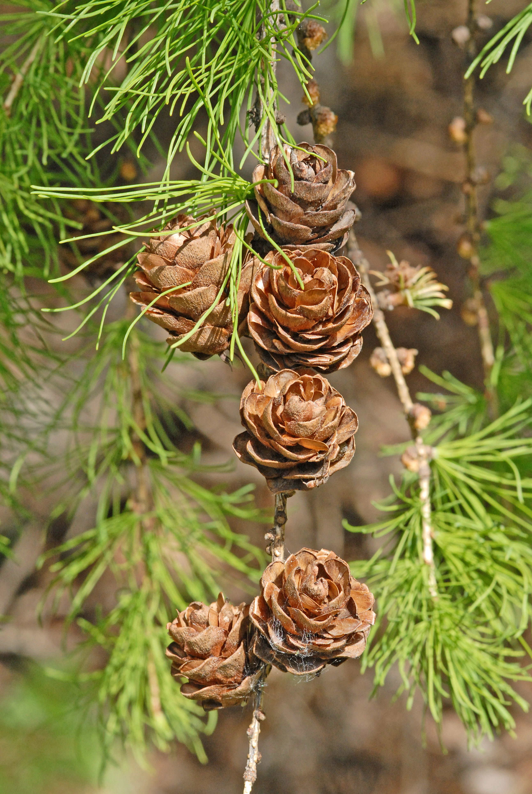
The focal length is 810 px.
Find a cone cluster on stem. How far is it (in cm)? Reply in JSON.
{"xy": [273, 407], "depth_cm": 14.4}
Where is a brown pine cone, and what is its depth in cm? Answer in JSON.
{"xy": [203, 288], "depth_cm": 14.7}
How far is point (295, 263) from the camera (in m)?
0.147
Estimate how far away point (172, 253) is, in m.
0.150
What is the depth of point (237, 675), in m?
0.155
